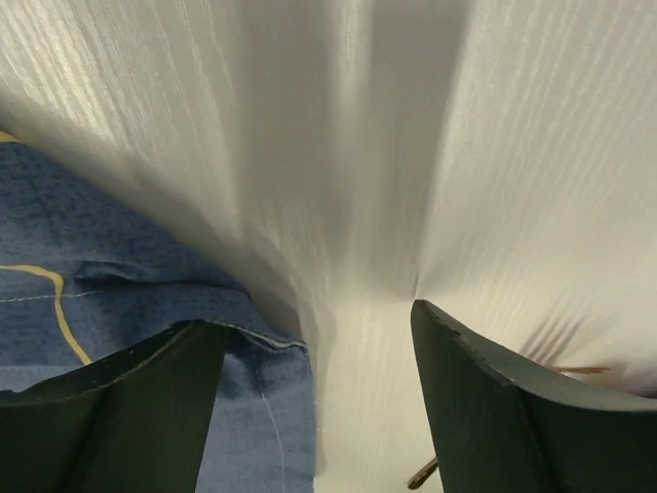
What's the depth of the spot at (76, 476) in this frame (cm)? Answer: about 6.1 centimeters
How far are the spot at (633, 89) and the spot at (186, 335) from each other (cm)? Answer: about 13.4 centimeters
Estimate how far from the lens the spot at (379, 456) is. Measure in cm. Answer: about 27.1 centimeters
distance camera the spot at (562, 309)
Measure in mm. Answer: about 172 millimeters
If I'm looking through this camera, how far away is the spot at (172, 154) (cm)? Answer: about 10.6 centimeters
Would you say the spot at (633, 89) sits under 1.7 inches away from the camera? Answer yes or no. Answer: no
